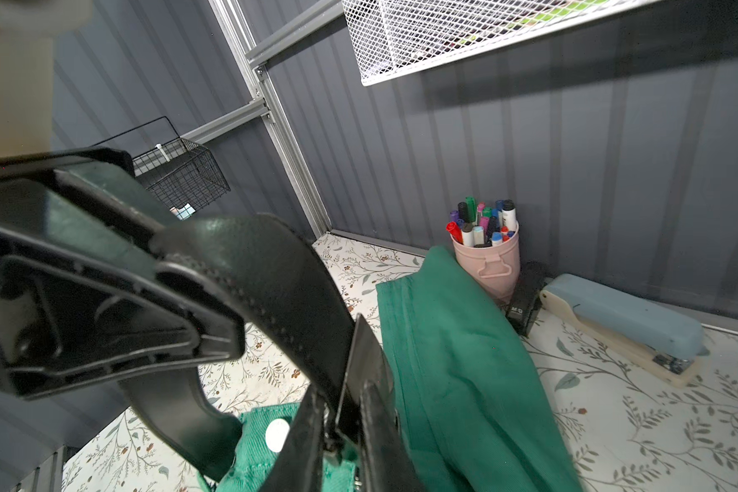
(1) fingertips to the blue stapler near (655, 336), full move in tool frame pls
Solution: 322mm to the right; 131mm down; 160mm forward
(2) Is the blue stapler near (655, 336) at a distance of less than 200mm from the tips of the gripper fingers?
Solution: no
